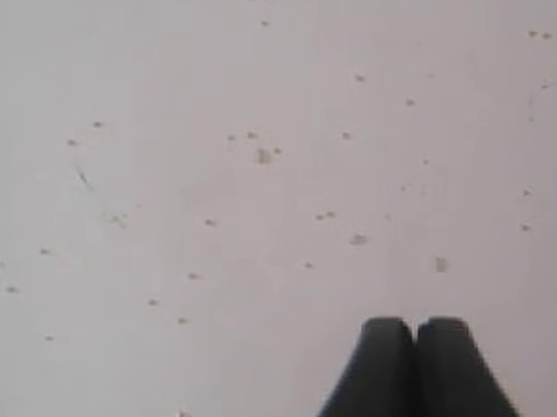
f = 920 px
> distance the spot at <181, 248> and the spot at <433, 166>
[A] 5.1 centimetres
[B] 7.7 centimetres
B
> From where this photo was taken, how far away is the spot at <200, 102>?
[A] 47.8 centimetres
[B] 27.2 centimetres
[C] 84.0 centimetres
B
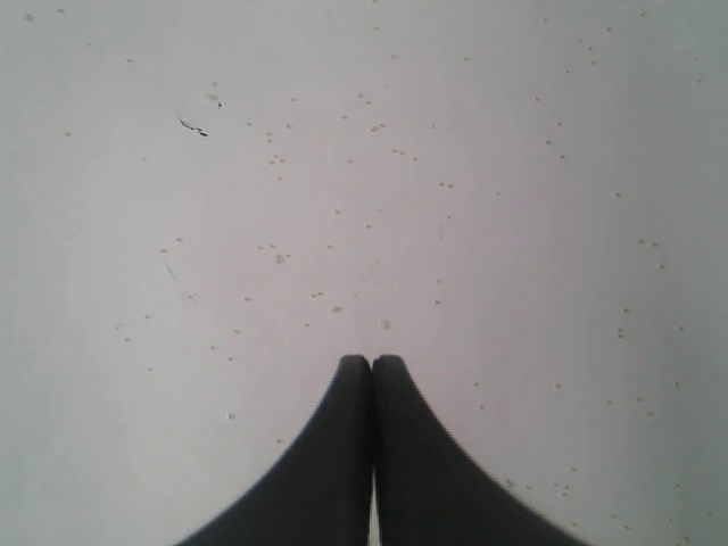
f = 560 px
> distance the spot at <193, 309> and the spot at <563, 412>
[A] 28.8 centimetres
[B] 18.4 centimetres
B
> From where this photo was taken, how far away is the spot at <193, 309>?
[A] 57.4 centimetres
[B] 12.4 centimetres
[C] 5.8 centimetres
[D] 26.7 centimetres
D
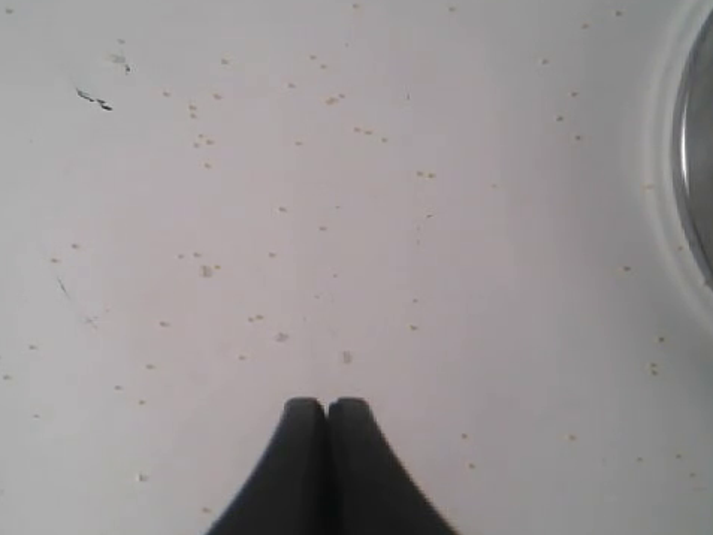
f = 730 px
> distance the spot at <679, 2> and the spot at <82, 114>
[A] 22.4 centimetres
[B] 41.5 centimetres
A
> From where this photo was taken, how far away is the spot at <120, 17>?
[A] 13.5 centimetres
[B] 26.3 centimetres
B
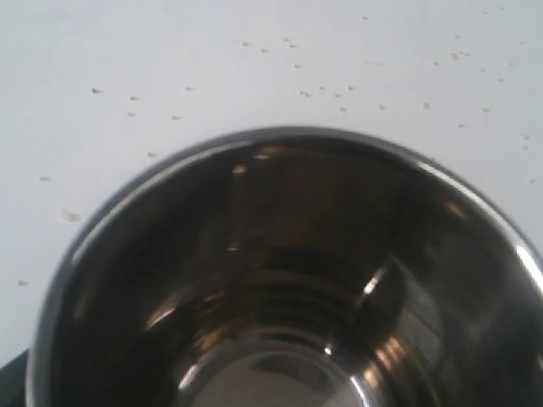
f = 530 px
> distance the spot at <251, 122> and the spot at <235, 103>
1.1 centimetres
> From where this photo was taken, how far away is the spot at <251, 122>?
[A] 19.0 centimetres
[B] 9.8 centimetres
A
